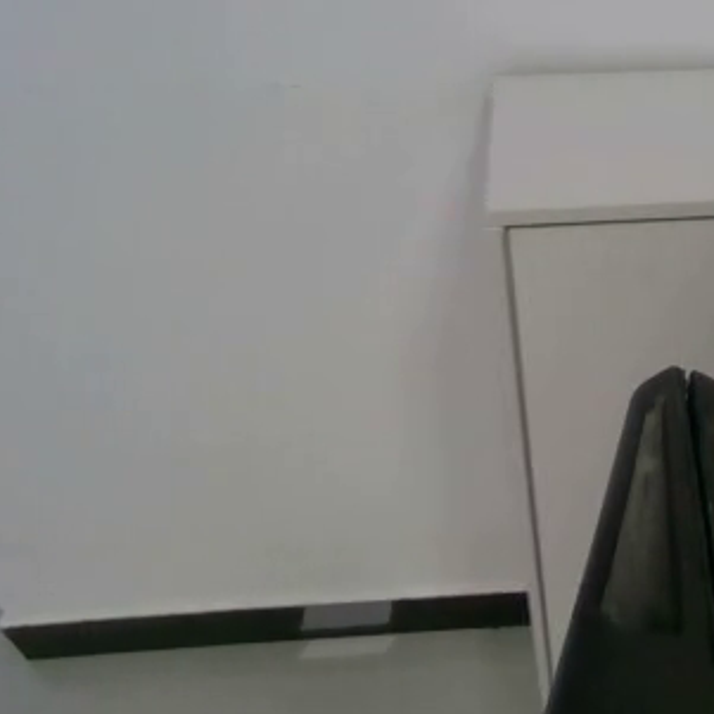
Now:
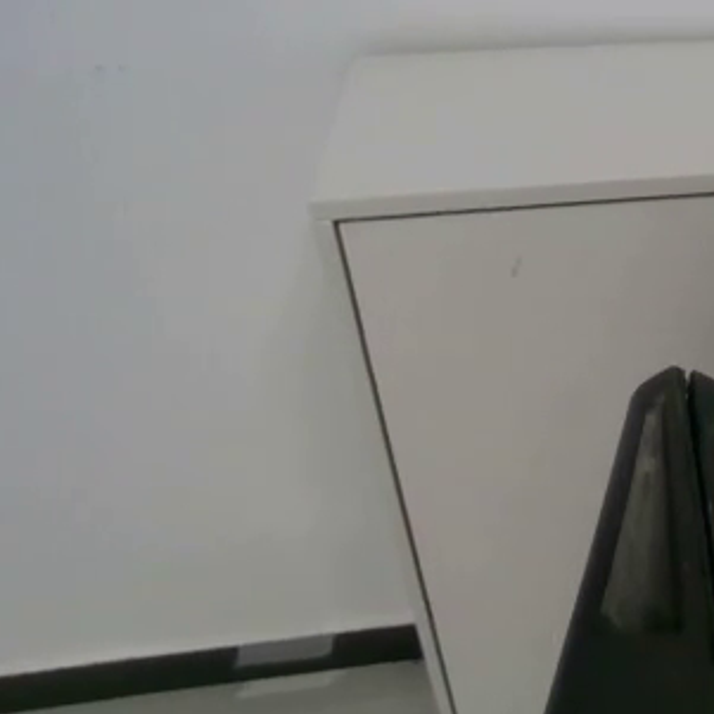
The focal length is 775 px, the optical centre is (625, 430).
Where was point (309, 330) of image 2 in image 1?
[433, 318]
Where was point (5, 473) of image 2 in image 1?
[161, 434]
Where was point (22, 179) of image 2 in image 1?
[205, 178]
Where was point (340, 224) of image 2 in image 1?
[509, 229]
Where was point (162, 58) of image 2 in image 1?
[332, 77]
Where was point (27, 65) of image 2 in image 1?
[221, 82]
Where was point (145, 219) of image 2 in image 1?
[303, 215]
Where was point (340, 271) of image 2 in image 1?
[503, 271]
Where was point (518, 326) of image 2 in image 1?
[645, 322]
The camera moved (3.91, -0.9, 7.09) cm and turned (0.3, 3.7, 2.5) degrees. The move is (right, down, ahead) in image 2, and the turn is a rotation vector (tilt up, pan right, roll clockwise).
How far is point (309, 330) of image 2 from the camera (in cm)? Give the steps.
Match in image 1: (433, 318)
Lens distortion: small
With the camera's turn undone = (433, 318) rotated by (-0.3, -3.7, -2.5) degrees = (374, 330)
Shift in x = 374 - 309 = 65 px
Pixels from centre = 374 - 625 = -251 px
Depth = (focal length * move right - pixels from centre * move ahead) / shift = (775 * 3.91 - (-251) * 7.09) / 65 = (3030.25 - (-1779.59)) / 65 = 4809.84 / 65 = 74.0 cm
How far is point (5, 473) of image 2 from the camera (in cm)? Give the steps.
Match in image 1: (161, 434)
Lens distortion: too large to triangulate
Estimated depth ~ 77.2 cm
